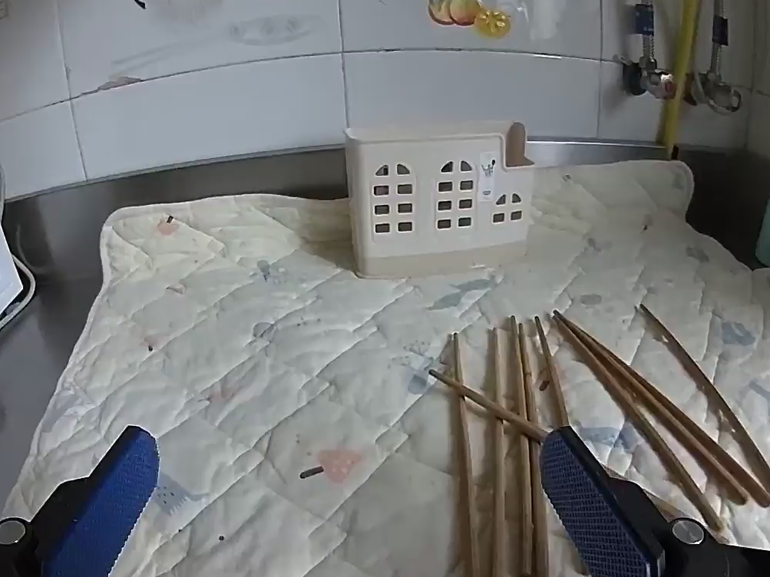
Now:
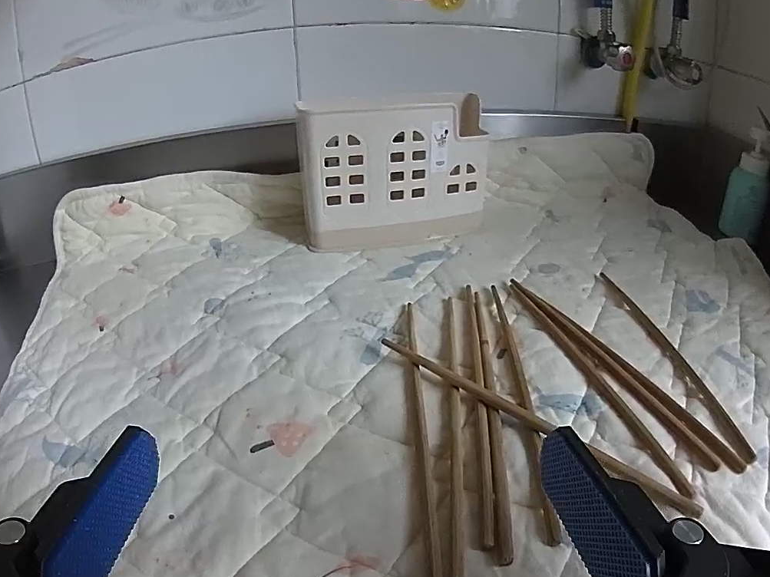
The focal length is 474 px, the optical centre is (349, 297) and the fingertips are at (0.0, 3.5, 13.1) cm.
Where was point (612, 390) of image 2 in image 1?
[648, 423]
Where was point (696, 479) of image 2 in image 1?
[724, 513]
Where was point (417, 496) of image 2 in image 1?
[460, 524]
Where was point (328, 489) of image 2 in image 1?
[374, 515]
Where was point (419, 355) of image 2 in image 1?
[464, 386]
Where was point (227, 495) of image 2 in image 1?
[278, 519]
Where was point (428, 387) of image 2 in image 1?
[473, 418]
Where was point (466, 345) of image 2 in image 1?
[510, 377]
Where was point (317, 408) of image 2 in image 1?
[366, 436]
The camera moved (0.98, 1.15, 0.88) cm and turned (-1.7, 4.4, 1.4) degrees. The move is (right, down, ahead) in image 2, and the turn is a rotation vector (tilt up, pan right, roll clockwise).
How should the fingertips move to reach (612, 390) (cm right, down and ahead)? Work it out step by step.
Match in image 1: (648, 423)
Lens distortion: too large to triangulate
Estimated depth ≈ 27.7 cm
Right of the camera ≈ 17.5 cm
Down from the camera ≈ 6.2 cm
Offset = (right, down, depth) − fingertips = (17.5, 6.2, 27.7) − (0.0, 3.5, 13.1) = (17.5, 2.7, 14.6) cm
Between the fingers? no
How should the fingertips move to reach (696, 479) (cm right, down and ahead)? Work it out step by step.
Match in image 1: (724, 513)
Lens distortion: too large to triangulate
Estimated depth ≈ 21.2 cm
Right of the camera ≈ 20.8 cm
Down from the camera ≈ 10.9 cm
Offset = (right, down, depth) − fingertips = (20.8, 10.9, 21.2) − (0.0, 3.5, 13.1) = (20.8, 7.4, 8.1) cm
Between the fingers? no
